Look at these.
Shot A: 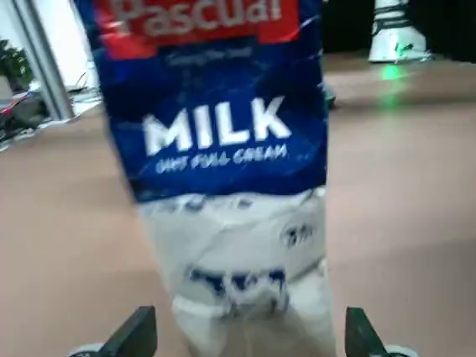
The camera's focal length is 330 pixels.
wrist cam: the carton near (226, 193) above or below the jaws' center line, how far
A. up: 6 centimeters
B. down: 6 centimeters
A.
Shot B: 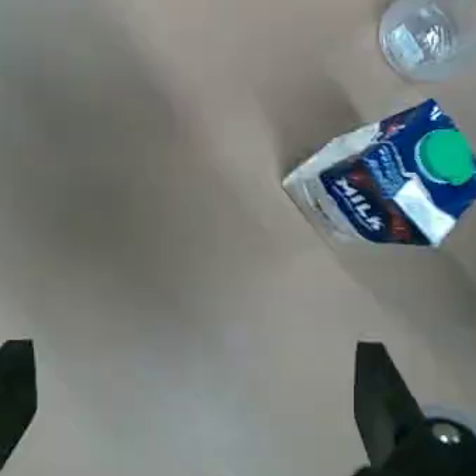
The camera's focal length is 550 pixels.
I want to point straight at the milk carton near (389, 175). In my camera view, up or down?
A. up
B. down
A.
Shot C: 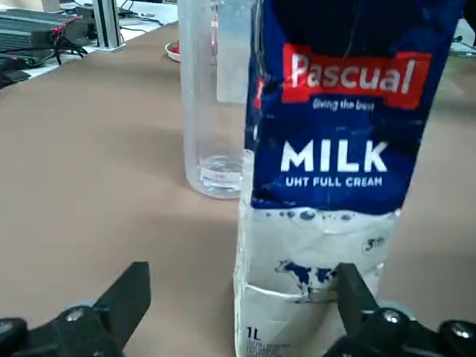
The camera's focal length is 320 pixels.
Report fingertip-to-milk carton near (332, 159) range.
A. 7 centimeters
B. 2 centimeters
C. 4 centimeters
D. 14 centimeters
A.
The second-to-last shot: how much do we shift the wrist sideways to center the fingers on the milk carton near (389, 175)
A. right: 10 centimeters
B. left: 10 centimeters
A.
